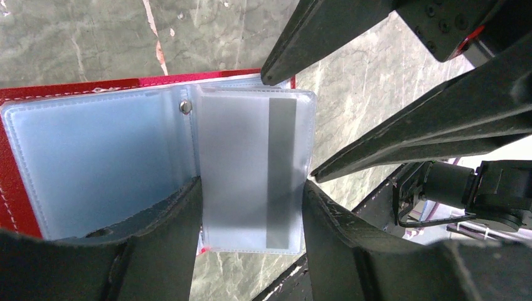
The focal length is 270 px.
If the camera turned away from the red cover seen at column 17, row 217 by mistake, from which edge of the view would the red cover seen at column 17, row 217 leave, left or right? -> left
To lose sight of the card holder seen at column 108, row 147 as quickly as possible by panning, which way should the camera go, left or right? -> right
